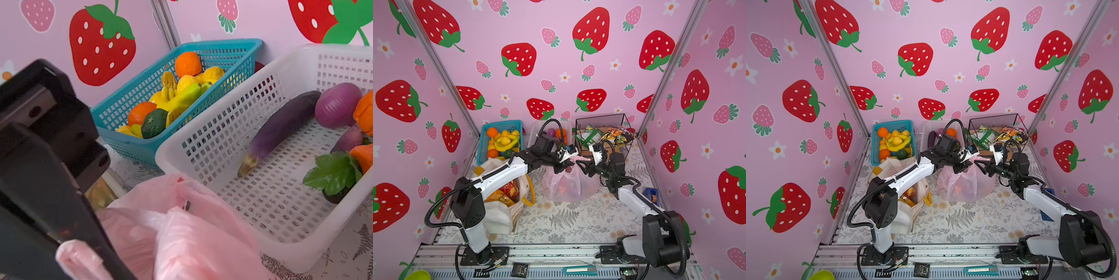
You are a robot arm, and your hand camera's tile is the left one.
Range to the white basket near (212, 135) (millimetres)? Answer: 448 mm.
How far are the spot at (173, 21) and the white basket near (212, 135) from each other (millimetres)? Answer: 494 mm.
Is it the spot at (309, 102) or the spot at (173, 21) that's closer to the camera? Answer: The spot at (309, 102).
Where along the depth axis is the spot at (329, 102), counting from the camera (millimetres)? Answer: 418 mm.
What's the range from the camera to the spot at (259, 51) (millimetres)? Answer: 623 mm.
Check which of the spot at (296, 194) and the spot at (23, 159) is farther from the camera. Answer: The spot at (296, 194).
